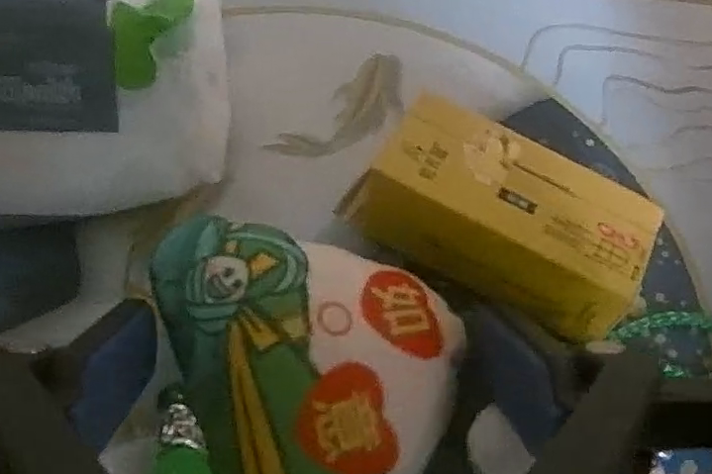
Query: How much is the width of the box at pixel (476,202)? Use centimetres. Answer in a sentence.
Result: Measured across, the box at pixel (476,202) comes to 4 cm.
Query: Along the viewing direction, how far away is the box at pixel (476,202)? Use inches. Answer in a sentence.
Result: The box at pixel (476,202) appears at a camera distance of 7 in.
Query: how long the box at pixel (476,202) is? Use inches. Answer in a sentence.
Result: The physical length of the box at pixel (476,202) comes to roughly 3 in.
